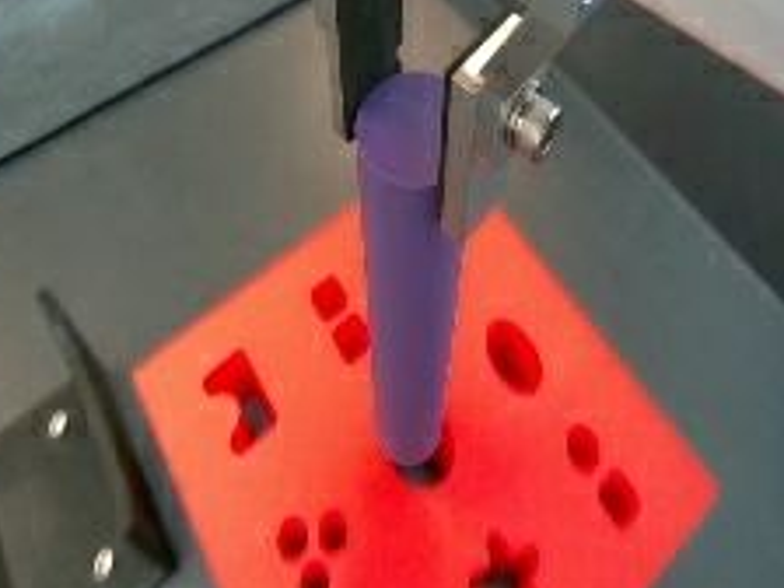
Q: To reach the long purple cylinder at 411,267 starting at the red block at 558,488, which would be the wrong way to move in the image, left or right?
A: Right
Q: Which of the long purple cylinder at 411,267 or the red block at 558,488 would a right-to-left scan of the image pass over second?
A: The long purple cylinder
